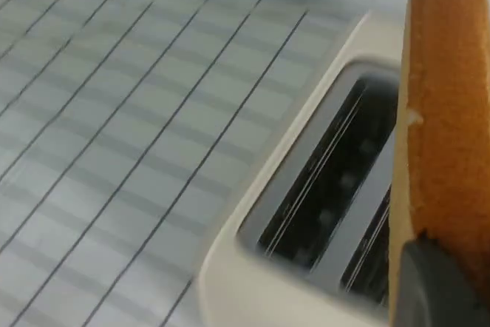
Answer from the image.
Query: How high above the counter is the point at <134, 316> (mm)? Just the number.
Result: 0
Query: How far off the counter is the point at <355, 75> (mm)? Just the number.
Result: 155
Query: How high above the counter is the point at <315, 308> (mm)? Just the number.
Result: 157
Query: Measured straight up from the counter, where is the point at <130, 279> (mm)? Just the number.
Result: 0
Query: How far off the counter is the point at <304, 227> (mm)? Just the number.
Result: 156
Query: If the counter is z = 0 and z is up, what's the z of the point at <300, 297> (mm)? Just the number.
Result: 158
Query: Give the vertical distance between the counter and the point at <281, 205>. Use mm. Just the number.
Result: 157
